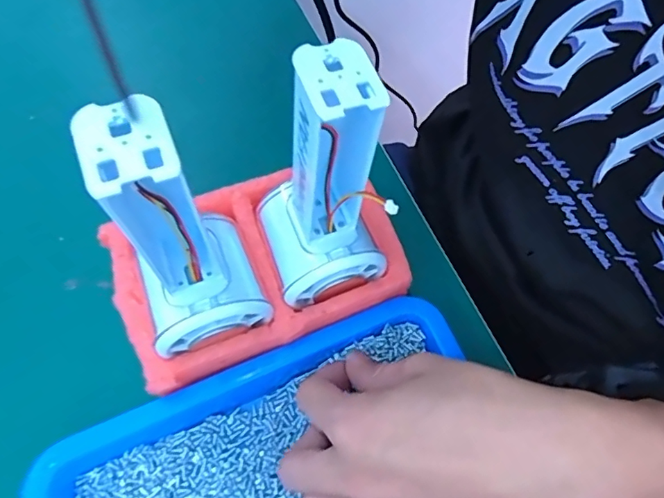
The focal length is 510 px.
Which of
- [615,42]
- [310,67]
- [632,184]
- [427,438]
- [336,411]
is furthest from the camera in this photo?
[632,184]

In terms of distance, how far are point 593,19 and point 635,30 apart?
2.0cm

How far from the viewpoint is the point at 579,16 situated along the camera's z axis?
241mm

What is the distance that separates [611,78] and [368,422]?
207mm

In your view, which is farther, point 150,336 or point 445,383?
point 150,336

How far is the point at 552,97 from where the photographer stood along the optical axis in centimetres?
27.4

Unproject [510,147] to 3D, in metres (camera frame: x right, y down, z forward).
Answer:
(0.111, -0.063, 0.310)

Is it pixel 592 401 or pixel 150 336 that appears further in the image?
pixel 150 336

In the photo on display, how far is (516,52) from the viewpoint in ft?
0.904

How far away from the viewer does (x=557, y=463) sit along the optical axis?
0.177 metres

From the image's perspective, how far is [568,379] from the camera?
24.9cm

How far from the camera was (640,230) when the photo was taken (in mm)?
275

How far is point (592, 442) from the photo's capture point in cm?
17.7

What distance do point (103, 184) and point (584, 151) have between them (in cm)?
25.0

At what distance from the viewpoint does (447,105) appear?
1.458 feet

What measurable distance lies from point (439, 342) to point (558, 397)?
0.094 metres

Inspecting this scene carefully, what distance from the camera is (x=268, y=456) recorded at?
265 millimetres

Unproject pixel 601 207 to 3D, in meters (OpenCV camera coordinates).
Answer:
(0.159, -0.025, 0.290)

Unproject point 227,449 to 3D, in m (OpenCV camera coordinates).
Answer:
(-0.054, 0.104, 0.267)

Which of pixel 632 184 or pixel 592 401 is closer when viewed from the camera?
pixel 592 401

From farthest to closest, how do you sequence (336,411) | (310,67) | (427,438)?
(336,411) → (427,438) → (310,67)

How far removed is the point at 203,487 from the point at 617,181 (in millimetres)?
274

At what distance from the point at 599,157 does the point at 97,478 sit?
31.1 centimetres
